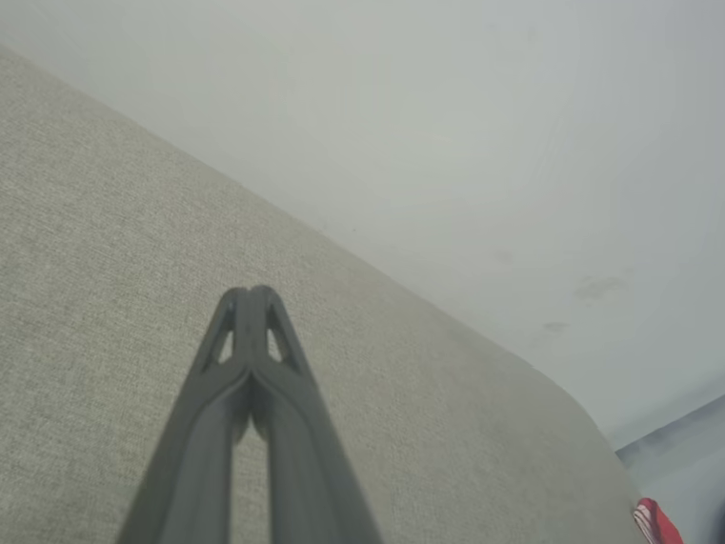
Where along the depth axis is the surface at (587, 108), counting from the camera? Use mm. around 670 millimetres
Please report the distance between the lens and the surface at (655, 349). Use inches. around 40.2 inches
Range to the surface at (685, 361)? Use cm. around 106.2 centimetres
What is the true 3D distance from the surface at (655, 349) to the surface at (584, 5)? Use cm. around 70.3 centimetres
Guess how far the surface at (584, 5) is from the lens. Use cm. around 58.7 centimetres
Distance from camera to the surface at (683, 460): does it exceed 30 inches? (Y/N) Y
